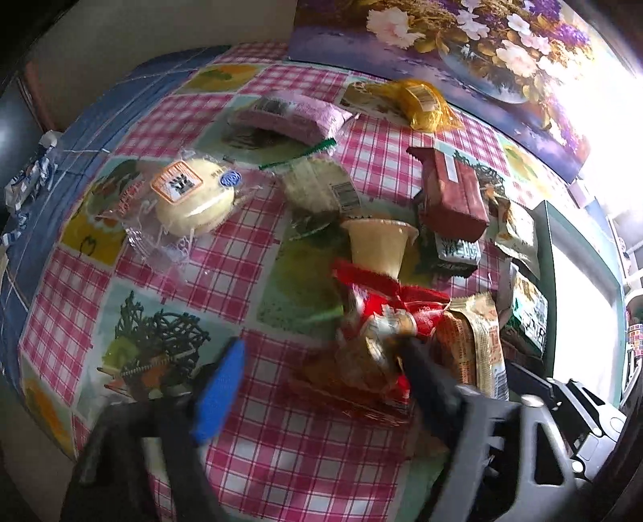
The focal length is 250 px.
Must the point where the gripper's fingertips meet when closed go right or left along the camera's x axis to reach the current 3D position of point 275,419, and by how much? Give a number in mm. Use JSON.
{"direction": "left", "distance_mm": 27}

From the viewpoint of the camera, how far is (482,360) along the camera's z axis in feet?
0.367

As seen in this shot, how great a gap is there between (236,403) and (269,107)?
231 mm

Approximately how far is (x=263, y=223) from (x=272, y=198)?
0.022m

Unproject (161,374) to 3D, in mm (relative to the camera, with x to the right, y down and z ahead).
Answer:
(-104, 64, 127)

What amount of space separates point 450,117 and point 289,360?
28.4 centimetres

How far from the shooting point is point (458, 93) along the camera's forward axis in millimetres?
261

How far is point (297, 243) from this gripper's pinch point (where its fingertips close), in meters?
0.070

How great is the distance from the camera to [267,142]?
0.203 meters

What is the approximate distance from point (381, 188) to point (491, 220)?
4.75 inches

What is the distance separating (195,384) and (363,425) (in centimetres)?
10.4

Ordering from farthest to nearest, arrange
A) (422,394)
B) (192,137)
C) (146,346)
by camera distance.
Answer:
(192,137), (146,346), (422,394)

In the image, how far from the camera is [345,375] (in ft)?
0.373

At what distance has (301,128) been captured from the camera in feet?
0.604

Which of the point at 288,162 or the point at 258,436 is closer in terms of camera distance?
the point at 258,436

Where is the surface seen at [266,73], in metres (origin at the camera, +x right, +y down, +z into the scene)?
(-0.078, -0.291, 0.260)

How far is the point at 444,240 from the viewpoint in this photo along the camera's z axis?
0.499ft

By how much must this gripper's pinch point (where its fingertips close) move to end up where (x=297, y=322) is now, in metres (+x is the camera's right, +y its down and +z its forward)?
(-0.014, -0.006, 0.019)

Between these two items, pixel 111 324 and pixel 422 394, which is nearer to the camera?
pixel 422 394

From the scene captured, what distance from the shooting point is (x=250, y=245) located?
16.5 centimetres

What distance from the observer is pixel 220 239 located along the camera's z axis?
16.4 cm

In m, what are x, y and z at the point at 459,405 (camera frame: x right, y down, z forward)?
(0.046, 0.043, 0.065)

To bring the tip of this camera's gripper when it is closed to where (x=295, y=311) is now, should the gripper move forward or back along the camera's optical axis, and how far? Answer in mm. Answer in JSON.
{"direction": "forward", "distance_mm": 21}

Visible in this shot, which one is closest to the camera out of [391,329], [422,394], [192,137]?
[422,394]

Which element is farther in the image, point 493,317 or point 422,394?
point 493,317

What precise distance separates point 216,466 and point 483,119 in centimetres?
52.8

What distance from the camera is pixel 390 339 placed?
0.106 m
